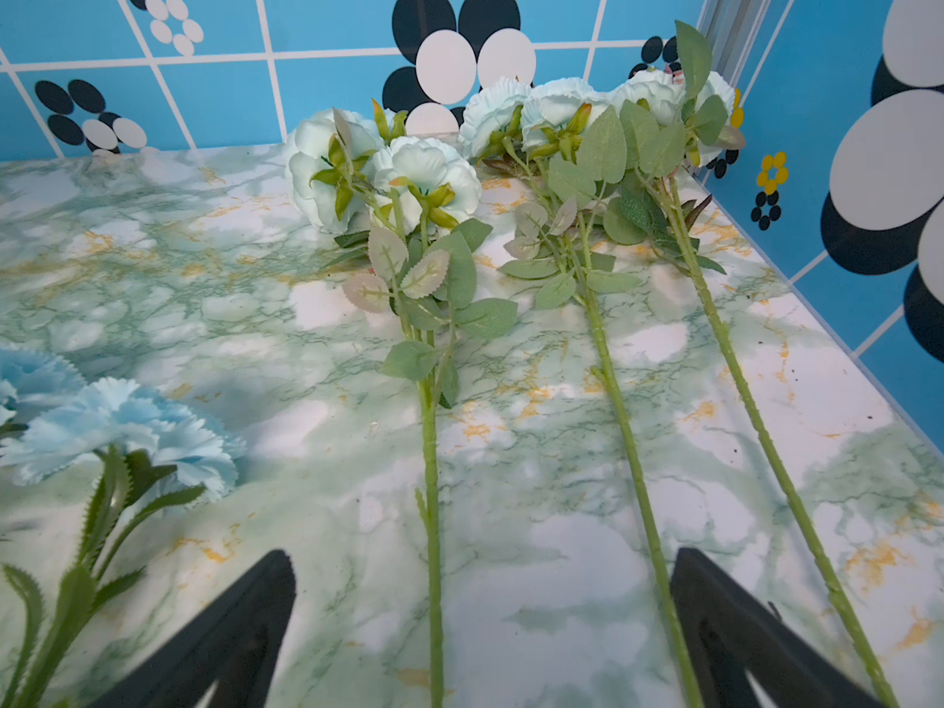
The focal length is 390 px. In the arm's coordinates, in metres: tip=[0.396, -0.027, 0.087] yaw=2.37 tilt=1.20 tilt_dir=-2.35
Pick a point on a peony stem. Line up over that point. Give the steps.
Peony stem: at (430, 491)
Spot straight below the gripper: (470, 629)
Gap right in the picture ≈ -0.018 m
Gap up in the picture ≈ 0.044 m
Picture right, in the arm's axes = (cos(yaw), sin(yaw)) = (cos(2.37), sin(2.37)) = (-0.717, 0.697)
Picture up, in the arm's axes = (-sin(yaw), cos(yaw)) = (-0.697, -0.717)
Move = gap right × picture right + gap up × picture up = -0.018 × (-0.717, 0.697) + 0.044 × (-0.697, -0.717) = (-0.018, -0.044) m
New position = tip + move = (0.396, -0.027) + (-0.018, -0.044) = (0.378, -0.071) m
Length of the move = √((-0.018)² + (-0.044)²) = 0.048 m
Lined up before the move (within 0.02 m)? 0.048 ≥ 0.02, so no
